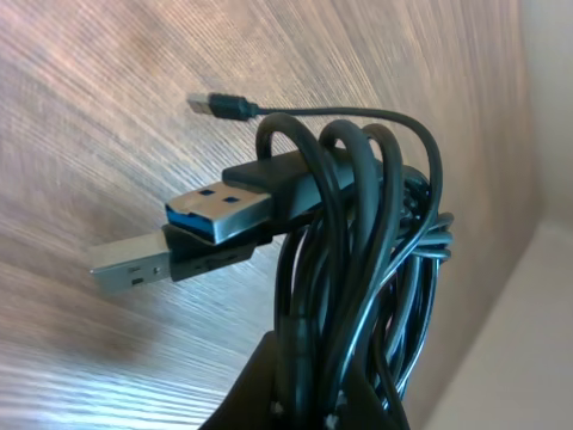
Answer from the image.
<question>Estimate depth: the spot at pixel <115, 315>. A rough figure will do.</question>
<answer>~0.23 metres</answer>
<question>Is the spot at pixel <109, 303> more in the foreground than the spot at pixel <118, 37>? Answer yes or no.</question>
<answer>No</answer>
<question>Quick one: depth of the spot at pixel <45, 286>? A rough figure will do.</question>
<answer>~0.20 metres</answer>
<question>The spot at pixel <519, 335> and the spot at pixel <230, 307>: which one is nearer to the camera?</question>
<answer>The spot at pixel <230, 307></answer>
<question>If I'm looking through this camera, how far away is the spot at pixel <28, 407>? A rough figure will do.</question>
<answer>~0.22 metres</answer>
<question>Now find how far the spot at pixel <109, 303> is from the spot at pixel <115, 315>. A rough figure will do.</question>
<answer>~0.01 metres</answer>
